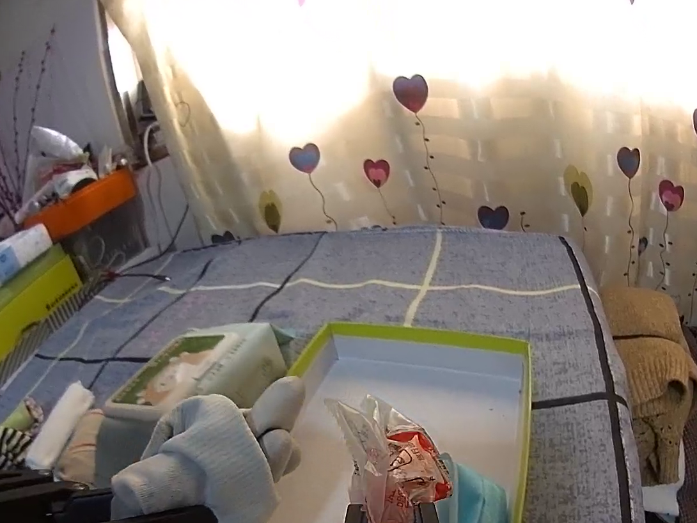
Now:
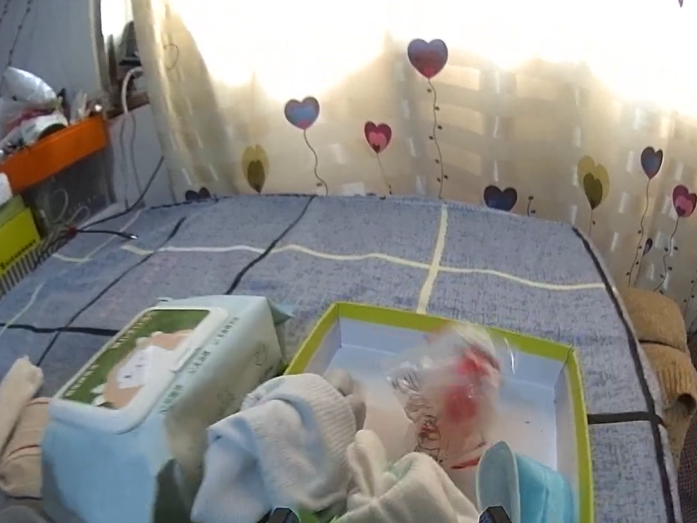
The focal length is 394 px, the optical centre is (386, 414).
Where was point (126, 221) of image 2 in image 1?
[160, 264]
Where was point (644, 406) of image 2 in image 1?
[602, 388]
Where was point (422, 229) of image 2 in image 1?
[418, 254]
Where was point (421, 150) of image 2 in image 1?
[418, 180]
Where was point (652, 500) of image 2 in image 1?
[604, 469]
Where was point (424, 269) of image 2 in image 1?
[415, 290]
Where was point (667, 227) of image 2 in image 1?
[658, 224]
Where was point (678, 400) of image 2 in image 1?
[669, 387]
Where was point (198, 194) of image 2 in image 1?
[223, 237]
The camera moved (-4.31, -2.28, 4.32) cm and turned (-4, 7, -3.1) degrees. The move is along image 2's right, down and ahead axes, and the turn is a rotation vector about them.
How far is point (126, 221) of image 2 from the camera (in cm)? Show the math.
Match in image 1: (160, 264)
Lens distortion: too large to triangulate
Estimated depth ≈ 46.8 cm
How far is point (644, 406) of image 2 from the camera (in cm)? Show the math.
Match in image 1: (602, 388)
Lens distortion: too large to triangulate
Estimated depth ≈ 20.8 cm
